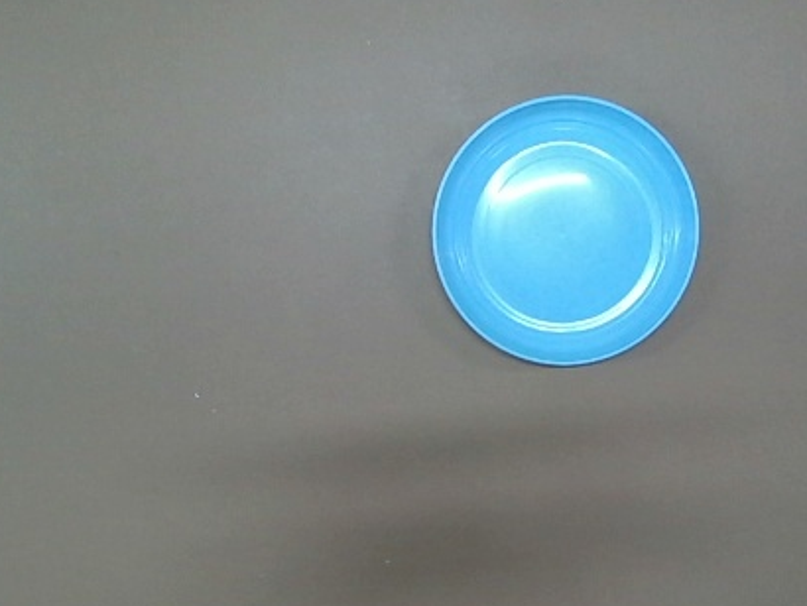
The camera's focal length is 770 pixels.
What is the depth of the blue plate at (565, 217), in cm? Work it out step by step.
Actual size: about 19.7 cm
Edges: (565, 97), (565, 364)
Size in the image = 364 - 97 = 267 px
Distance = focal length * actual size / size in the image = 770 * 19.7 / 267 = 56.8 cm
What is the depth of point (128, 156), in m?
0.572
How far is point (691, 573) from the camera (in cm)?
62.4
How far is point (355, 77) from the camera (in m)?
0.569
